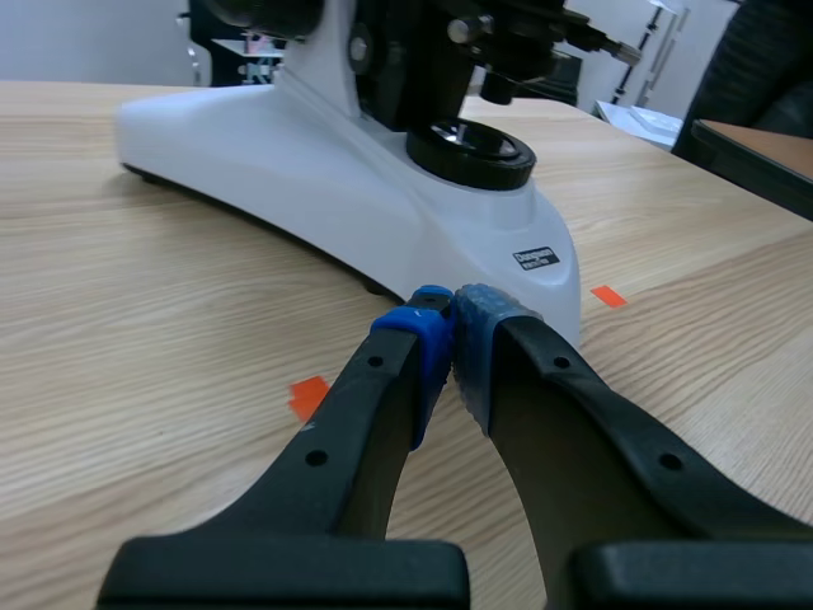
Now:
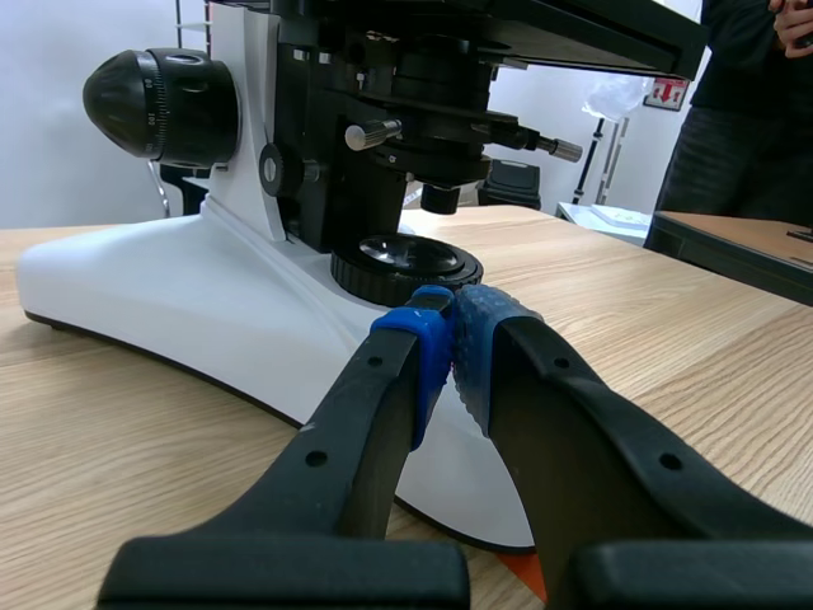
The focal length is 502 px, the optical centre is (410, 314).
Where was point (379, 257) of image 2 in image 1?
[449, 138]
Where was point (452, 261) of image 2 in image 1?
[511, 148]
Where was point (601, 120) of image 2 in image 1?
[659, 9]
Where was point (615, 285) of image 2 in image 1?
[643, 190]
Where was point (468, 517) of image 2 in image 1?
hidden
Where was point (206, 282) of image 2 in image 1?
[290, 149]
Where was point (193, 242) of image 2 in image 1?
[273, 111]
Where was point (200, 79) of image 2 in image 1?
out of view
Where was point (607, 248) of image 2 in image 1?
[641, 153]
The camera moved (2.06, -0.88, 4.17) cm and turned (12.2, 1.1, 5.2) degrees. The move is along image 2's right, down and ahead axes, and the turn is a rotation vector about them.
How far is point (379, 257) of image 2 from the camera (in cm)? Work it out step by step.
In image 1: (449, 138)
Lens distortion: small
Without the rotation = (449, 138) rotated by (-12.2, -1.1, -5.2) degrees = (427, 249)
Disparity in x = 427 - 379 = 48 px
Pixels from centre = 427 - 410 = 17 px
Depth = (focal length · move right - pixels from centre · move ahead) / disparity = (502 · 2.06 - 17 · 4.17) / 48 = (1034.12 - 70.89) / 48 = 963.23 / 48 = 20.1 cm
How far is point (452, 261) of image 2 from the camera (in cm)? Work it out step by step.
In image 1: (511, 148)
Lens distortion: small
Without the rotation = (511, 148) rotated by (-12.2, -1.1, -5.2) degrees = (487, 253)
Disparity in x = 487 - 452 = 35 px
Pixels from centre = 487 - 410 = 77 px
Depth = (focal length · move right - pixels from centre · move ahead) / disparity = (502 · 2.06 - 77 · 4.17) / 35 = (1034.12 - 321.09) / 35 = 713.03 / 35 = 20.4 cm
